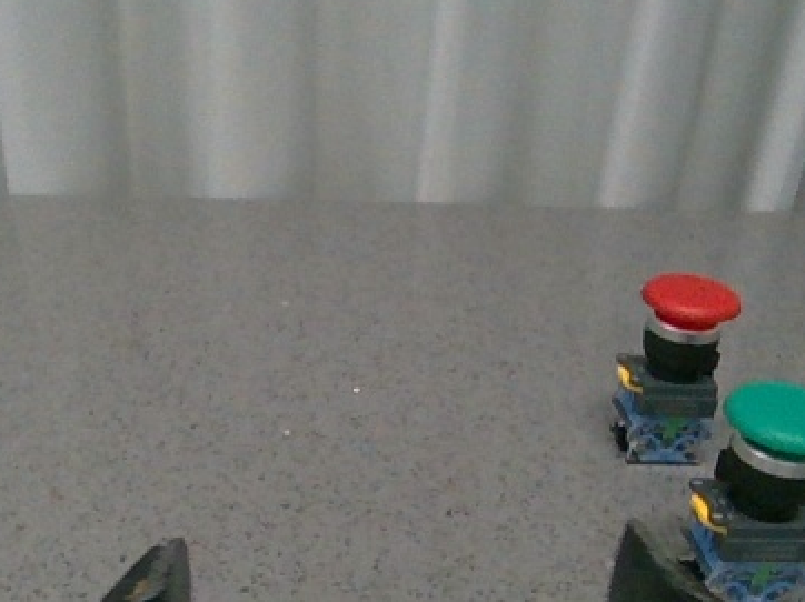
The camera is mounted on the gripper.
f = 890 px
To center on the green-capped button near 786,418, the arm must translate right.
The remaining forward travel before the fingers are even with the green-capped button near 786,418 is 0.149 m.
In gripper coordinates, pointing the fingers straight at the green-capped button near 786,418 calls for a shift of 0.138 m to the right and 0.080 m down.
